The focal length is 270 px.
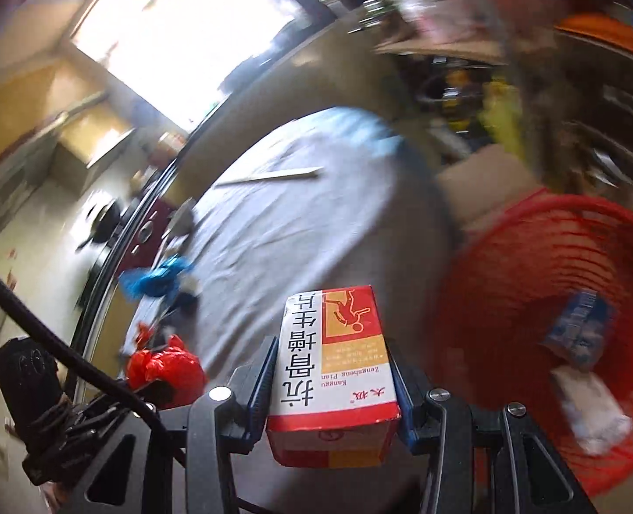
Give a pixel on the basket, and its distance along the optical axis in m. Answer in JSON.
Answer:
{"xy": [541, 269], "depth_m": 0.193}

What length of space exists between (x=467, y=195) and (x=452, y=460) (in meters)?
0.426

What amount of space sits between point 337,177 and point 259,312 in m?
0.165

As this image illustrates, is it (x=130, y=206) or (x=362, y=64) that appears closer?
(x=362, y=64)

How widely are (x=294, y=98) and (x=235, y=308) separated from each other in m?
1.404

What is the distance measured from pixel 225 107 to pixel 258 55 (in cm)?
42.1

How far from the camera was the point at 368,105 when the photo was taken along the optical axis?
1386 mm

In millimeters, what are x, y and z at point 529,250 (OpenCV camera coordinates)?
(194, -9, 192)

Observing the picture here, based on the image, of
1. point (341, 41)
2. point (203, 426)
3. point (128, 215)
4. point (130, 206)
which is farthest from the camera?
point (130, 206)

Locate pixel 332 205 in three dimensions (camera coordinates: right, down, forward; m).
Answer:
(0.016, -0.052, 0.271)

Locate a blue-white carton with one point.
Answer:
(581, 330)

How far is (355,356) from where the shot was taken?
97 millimetres

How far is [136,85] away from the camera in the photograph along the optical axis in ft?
4.855

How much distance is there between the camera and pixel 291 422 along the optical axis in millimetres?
76

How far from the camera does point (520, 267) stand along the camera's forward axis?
0.198 metres

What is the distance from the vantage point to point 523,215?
0.594 feet

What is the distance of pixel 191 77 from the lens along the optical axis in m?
1.617

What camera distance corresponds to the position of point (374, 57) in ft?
3.844

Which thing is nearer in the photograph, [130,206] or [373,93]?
[373,93]
